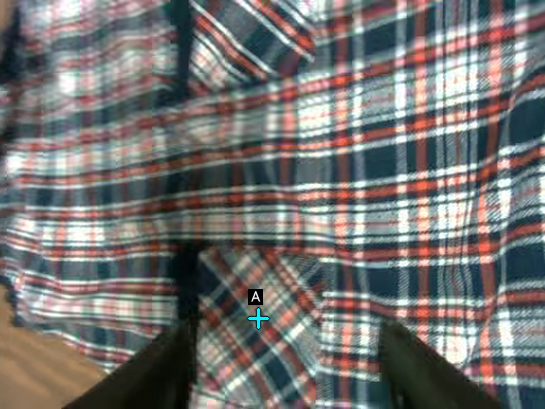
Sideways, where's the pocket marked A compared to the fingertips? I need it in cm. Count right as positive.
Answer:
-2.7
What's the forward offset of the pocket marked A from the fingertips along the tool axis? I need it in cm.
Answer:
13.7
